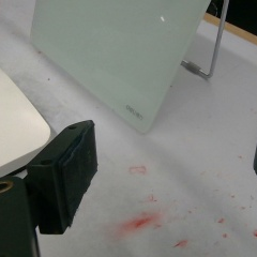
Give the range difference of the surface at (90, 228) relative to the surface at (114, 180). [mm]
Approx. -26 mm.
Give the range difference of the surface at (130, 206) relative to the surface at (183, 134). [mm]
Approx. -54 mm.
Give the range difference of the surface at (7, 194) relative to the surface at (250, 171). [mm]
Approx. -139 mm.
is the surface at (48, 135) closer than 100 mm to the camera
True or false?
False.
